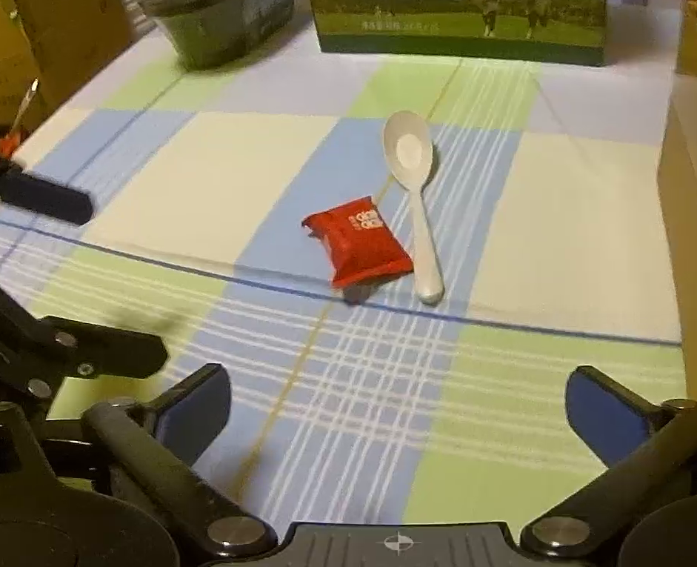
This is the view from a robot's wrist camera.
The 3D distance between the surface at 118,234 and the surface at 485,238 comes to 10.0 in.
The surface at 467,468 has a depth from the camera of 8.9 in.
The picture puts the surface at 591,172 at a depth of 13.1 in.
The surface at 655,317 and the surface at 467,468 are 4.9 in apart.
